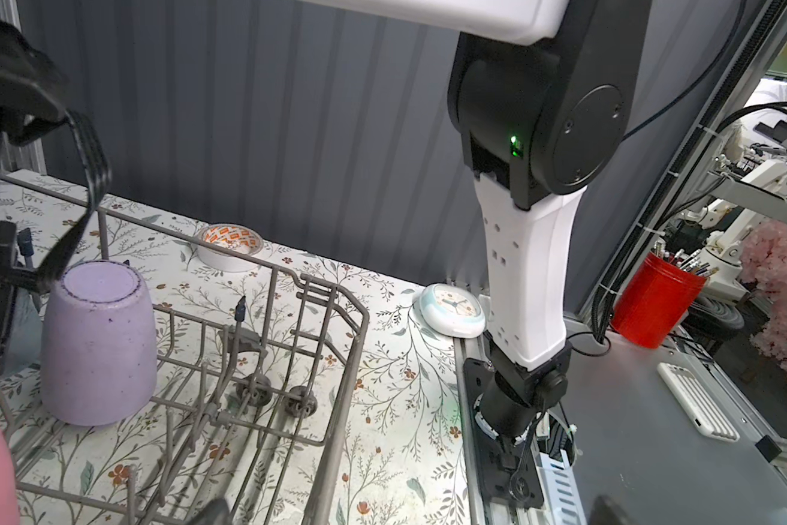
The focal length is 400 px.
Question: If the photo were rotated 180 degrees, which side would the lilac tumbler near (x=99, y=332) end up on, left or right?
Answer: Right

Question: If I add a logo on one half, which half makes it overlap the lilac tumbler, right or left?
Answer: Left

